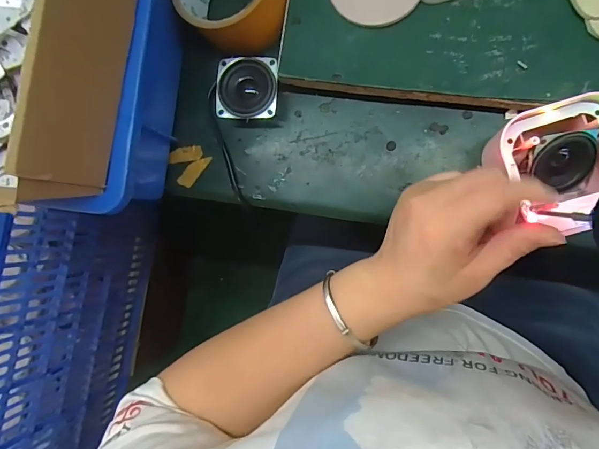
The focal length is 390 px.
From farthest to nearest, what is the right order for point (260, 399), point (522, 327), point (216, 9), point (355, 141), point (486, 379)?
point (522, 327) > point (216, 9) > point (355, 141) > point (260, 399) > point (486, 379)

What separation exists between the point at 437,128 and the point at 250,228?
75.2 cm

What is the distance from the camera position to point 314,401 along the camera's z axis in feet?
0.84

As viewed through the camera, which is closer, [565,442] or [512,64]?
[565,442]

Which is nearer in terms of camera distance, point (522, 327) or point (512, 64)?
point (512, 64)

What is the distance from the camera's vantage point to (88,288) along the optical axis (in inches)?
30.59

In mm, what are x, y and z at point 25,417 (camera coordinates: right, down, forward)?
(-437, 309, 704)

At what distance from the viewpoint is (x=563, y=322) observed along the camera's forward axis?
434mm

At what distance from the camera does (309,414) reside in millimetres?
246

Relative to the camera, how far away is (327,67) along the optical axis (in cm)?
30.7

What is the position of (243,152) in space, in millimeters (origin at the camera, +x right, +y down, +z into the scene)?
(-48, -65, 349)

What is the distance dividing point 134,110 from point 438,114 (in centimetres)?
23.8

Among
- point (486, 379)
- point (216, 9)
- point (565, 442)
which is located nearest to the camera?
point (565, 442)

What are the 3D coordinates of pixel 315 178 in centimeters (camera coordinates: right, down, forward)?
(1.5, -4.1, 33.8)

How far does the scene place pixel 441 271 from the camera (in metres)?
0.23

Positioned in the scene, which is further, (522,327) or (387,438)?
(522,327)

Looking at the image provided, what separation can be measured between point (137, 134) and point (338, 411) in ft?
0.77

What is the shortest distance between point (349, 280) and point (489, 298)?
0.29 meters

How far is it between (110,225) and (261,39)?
1.931 ft

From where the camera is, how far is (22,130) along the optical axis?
0.751 feet

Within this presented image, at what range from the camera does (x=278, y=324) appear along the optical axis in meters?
0.32

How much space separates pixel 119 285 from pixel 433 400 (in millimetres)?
767

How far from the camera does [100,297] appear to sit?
81.4cm
